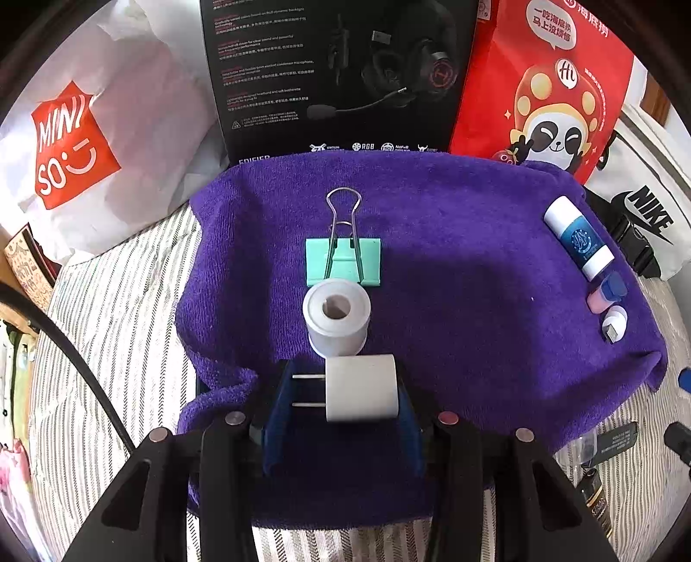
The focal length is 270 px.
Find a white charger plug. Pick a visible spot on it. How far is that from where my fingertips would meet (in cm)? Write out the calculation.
Where the fingertips would meet: at (340, 369), depth: about 13.1 cm
White charger plug: at (361, 388), depth: about 9.8 cm
Ahead = object depth - fingertip depth = 9.8 - 13.1 = -3.3 cm
Right of the fingertips: about 0.8 cm
Down from the fingertips: about -0.1 cm
Distance = sqrt(ahead^2 + right^2 + down^2) = sqrt((-3.3)^2 + 0.8^2 + (-0.1)^2) = 3.4 cm
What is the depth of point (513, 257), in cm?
16.7
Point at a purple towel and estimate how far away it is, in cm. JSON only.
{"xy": [475, 346], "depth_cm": 13.3}
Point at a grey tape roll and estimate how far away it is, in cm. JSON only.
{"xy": [337, 318], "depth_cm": 11.4}
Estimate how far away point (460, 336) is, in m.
0.136
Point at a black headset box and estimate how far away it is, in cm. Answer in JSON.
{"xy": [337, 74], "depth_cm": 14.7}
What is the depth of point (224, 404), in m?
0.089
